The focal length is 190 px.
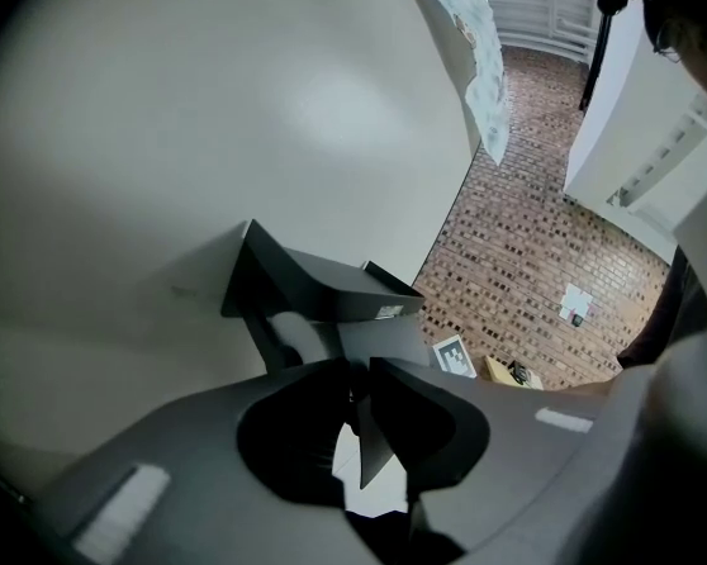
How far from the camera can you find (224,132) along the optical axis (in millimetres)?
93

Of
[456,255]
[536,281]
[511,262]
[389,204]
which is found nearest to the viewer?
[389,204]

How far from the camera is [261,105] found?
97mm

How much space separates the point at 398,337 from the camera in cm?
13.5

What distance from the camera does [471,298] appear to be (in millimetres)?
1528

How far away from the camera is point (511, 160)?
61.31 inches

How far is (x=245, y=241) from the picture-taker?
141 mm

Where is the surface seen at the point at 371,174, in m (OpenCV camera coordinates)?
(0.021, -0.127, 0.202)

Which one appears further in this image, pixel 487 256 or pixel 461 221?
pixel 461 221

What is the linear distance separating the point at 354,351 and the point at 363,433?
0.175ft

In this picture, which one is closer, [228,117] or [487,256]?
[228,117]

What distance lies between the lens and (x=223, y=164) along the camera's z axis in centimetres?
10.4

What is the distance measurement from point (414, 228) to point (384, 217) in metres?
0.106

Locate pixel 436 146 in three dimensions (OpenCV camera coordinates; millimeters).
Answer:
(140, -229, 260)

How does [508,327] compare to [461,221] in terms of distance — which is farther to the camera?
[461,221]

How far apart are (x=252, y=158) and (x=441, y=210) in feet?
1.289

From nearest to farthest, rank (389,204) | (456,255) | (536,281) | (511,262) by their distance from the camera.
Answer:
(389,204), (536,281), (511,262), (456,255)

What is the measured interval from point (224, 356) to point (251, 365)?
0.137 ft

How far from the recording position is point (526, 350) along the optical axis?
3.720 feet

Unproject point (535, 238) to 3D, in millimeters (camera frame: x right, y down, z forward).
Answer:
(1633, -364, 1285)

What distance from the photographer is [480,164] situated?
1804 millimetres

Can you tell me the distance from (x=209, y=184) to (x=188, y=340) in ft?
0.451

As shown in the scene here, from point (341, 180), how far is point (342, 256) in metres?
0.092
